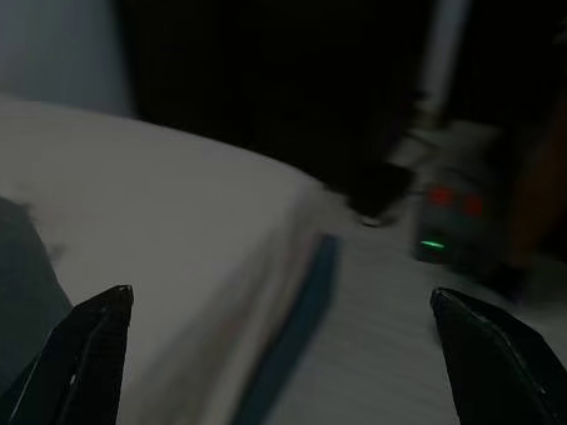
From this vantage point, how far off is the surface at (480,424)? Use inches.
Answer: 3.7
From this vantage point, how far off is the surface at (447,339)? Use inches.
Answer: 4.4
From this vantage point, how far off is the surface at (268,400)? Use inches.
Answer: 35.5
From this vantage point, how far off is the surface at (516,338)? Use inches.
Answer: 3.5
From this vantage point, how far off is the surface at (318,228)? Use inches.
Answer: 35.0
